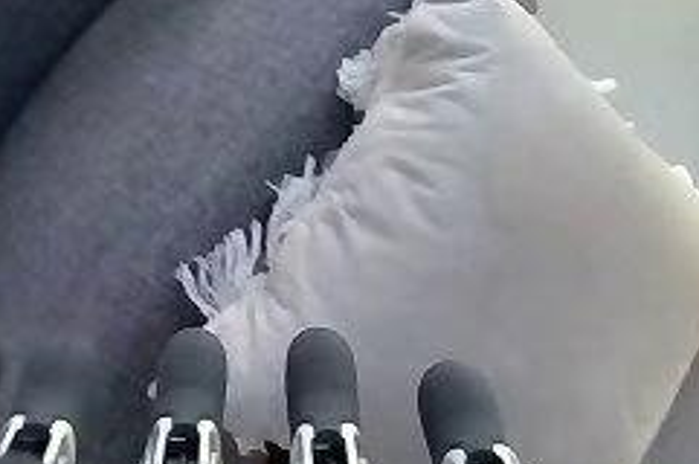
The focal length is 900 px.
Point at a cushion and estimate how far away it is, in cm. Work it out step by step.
Pixel: (494, 224)
Edges: (319, 180), (679, 381)
Size in pixels = sqrt((679 - 319)^2 + (381 - 180)^2) = 412 px
True size ≈ 31.2 cm
Distance from the camera = focal length * true size / size in pixels = 900 * 31.2 / 412 = 68.2 cm
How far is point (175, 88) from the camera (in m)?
0.865
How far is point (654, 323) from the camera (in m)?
0.687
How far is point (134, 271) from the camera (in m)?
0.738
